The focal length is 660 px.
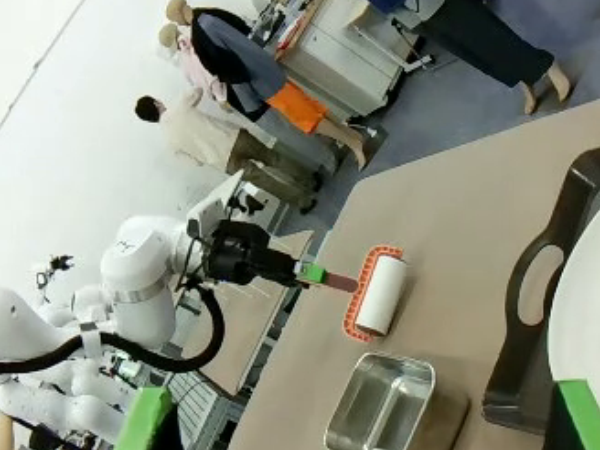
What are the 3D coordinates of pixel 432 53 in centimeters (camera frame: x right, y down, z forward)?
(88.1, -116.0, 433.3)

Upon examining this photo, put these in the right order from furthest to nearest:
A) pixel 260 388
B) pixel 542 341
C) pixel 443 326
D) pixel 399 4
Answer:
pixel 399 4
pixel 260 388
pixel 443 326
pixel 542 341

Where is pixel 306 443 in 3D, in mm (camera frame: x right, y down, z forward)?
(5, 312, 918)

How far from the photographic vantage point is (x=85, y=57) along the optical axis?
478.7cm

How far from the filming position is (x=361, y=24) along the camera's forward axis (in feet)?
14.17

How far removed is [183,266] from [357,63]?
140.91 inches

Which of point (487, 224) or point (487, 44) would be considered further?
point (487, 44)

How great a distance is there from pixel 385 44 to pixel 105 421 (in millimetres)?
3252

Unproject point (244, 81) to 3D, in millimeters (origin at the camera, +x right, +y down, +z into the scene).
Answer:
(-373, -929, 4256)

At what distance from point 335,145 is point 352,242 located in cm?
364.7

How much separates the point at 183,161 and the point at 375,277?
4.32 meters

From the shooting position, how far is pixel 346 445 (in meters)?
0.74

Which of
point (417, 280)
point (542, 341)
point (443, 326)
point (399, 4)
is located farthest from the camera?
point (399, 4)

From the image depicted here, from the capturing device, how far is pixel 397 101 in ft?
14.78

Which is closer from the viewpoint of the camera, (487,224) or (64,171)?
(487,224)

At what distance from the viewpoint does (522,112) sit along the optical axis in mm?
2806

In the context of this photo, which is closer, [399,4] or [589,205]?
[589,205]

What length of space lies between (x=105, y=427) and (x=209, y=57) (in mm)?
2745

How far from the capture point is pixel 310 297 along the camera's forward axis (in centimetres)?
123.1

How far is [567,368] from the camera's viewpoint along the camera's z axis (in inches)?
19.69

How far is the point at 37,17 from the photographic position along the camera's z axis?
15.282 ft

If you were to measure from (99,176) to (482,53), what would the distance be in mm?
3203

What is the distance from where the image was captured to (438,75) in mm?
4028
